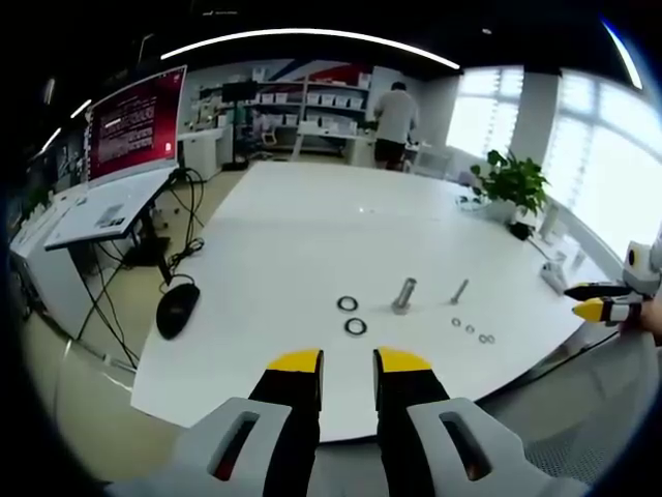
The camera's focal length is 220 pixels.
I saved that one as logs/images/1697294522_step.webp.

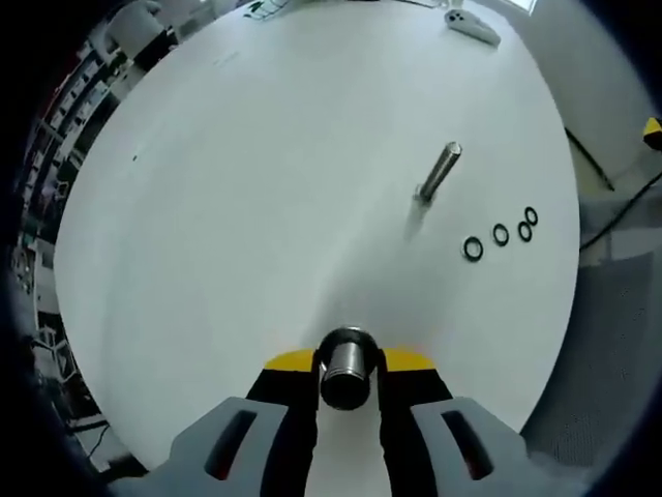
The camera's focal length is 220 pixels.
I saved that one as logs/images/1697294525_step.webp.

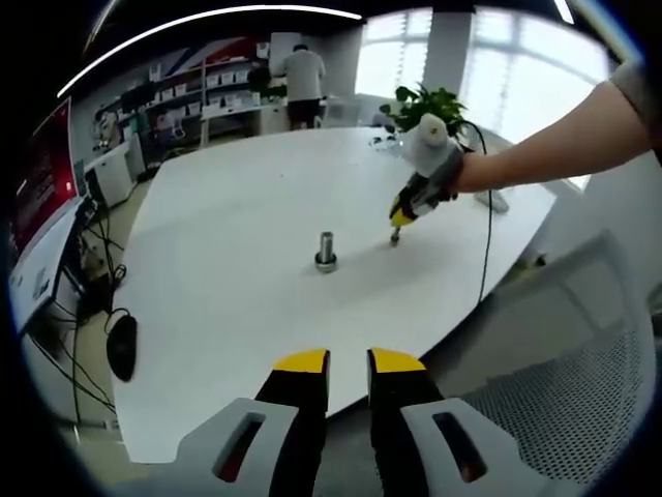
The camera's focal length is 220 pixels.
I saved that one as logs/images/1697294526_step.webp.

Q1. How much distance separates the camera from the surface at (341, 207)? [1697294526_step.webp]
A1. roughly 498mm

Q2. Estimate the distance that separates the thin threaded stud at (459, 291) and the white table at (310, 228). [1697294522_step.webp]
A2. roughly 375mm

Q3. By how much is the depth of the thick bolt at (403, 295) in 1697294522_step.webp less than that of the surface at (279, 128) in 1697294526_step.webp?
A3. 2104mm

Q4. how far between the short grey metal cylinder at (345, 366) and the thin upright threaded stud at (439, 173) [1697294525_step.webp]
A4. roughly 112mm

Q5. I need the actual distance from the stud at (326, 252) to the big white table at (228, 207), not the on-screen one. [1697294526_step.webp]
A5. roughly 305mm

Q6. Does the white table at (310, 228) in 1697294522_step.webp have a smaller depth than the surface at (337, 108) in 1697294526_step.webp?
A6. yes

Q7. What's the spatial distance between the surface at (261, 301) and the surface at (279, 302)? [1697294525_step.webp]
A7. roughly 14mm

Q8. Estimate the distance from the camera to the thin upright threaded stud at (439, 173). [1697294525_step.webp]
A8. roughly 114mm

